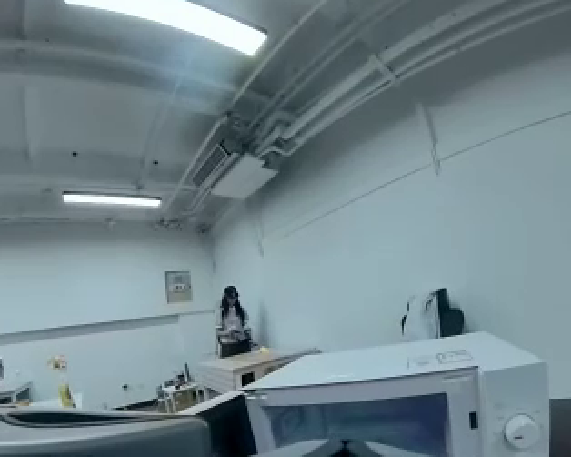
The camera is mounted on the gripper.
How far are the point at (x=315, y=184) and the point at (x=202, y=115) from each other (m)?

1.484

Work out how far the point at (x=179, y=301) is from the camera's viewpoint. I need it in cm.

470.7

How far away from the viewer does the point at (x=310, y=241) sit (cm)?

310.8

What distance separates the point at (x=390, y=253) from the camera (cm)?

223.1

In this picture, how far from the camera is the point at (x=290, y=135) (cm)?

269.5

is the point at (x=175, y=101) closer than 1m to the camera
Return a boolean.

False

